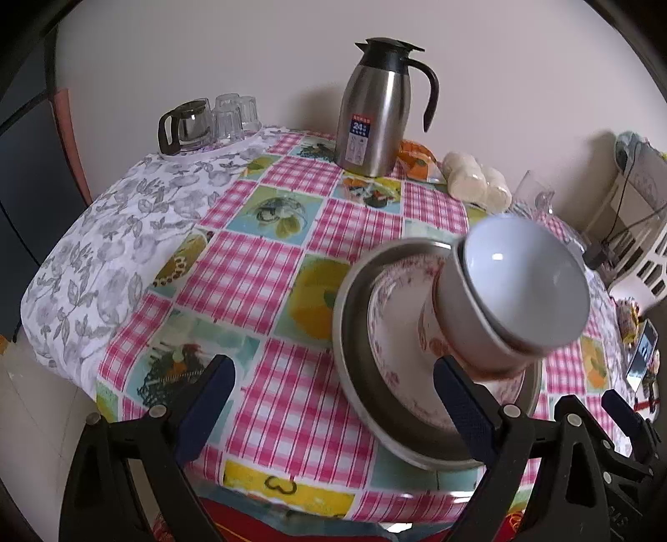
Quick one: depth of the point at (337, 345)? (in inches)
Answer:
7.3 in
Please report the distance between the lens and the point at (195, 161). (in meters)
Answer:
0.445 m
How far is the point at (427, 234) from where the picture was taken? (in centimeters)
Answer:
37.2 cm
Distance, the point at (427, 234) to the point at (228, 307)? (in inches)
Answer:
11.9 in
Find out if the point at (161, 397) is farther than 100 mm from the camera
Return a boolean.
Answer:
True
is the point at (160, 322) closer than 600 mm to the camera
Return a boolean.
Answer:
True
